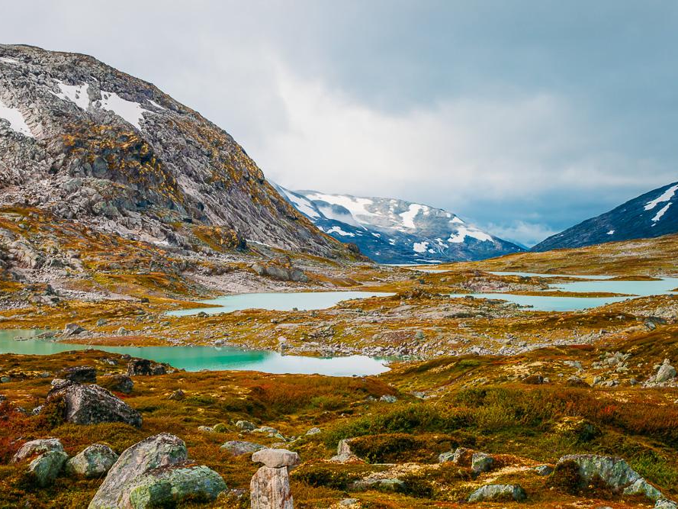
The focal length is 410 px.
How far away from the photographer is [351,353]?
71745mm

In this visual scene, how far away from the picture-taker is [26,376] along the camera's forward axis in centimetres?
4336

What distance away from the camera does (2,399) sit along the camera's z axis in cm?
2103

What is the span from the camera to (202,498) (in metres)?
11.4

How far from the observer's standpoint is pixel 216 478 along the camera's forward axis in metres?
12.1

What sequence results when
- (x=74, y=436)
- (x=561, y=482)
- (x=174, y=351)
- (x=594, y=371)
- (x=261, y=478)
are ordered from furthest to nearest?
1. (x=174, y=351)
2. (x=594, y=371)
3. (x=74, y=436)
4. (x=561, y=482)
5. (x=261, y=478)

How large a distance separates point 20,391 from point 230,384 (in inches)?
654

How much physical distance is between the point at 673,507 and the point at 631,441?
6.64 metres

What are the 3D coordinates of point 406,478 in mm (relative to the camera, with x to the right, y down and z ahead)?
(2293, 7607, 14002)

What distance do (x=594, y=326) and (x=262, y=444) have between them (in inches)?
2603

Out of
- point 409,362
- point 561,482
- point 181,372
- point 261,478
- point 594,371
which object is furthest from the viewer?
point 409,362

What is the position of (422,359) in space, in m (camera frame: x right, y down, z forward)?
(13.25, 16.91, 66.11)

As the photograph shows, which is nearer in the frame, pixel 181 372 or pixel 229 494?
pixel 229 494

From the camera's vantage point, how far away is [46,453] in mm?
13166

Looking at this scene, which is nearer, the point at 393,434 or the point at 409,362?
the point at 393,434

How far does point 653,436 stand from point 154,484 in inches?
759

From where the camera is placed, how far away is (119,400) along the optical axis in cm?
2070

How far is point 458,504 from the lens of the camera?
38.7 ft

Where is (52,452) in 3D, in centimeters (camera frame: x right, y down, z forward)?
(-933, 645, 1336)

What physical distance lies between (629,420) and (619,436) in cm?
206

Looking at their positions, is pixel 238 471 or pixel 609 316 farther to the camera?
pixel 609 316

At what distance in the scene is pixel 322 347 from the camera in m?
75.2

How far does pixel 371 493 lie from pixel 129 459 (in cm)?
754
